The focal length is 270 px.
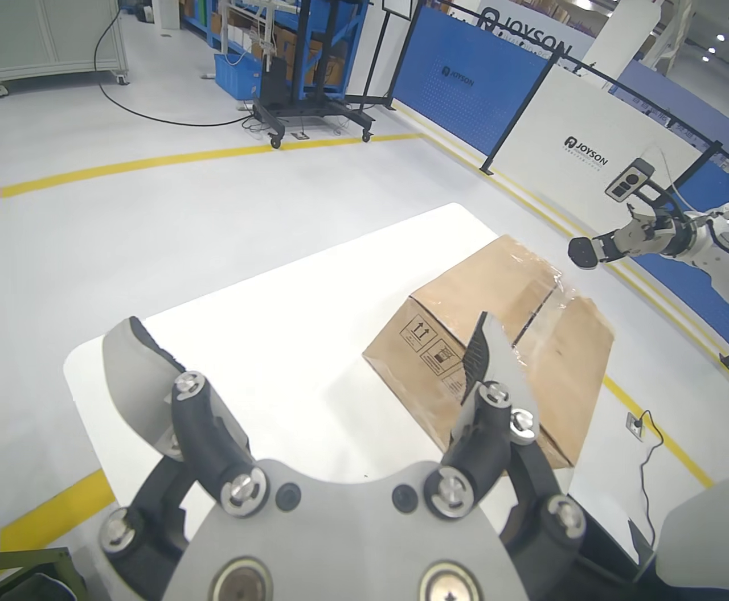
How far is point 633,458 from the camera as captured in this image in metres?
1.21

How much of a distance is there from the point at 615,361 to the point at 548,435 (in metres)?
2.00

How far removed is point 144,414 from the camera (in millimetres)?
70

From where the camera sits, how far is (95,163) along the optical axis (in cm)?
136.6

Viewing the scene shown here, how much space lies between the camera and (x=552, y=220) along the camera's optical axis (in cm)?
260.2

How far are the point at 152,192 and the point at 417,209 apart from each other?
5.418 ft

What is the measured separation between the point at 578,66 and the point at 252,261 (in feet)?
10.06

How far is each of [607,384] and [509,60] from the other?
2820mm

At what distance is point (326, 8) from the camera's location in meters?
1.93

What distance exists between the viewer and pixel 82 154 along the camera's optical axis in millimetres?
1377

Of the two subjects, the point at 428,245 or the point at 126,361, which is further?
the point at 428,245

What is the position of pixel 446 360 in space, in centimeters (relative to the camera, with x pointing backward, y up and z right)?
(-31.4, -6.3, 11.4)

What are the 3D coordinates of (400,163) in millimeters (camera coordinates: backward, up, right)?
(-2403, 1277, 470)

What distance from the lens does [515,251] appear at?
0.46 meters

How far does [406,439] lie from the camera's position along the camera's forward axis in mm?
385

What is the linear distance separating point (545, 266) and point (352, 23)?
10.196 ft

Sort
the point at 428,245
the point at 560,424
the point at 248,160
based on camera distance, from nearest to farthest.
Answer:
1. the point at 560,424
2. the point at 428,245
3. the point at 248,160

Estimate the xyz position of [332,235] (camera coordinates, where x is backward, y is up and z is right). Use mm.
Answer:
(-1541, 399, -86)

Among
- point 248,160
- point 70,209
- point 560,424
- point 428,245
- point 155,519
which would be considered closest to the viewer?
point 155,519

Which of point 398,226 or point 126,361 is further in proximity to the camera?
point 398,226

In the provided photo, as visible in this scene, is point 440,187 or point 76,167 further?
point 440,187

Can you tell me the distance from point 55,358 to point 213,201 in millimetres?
987

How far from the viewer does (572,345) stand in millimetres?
357
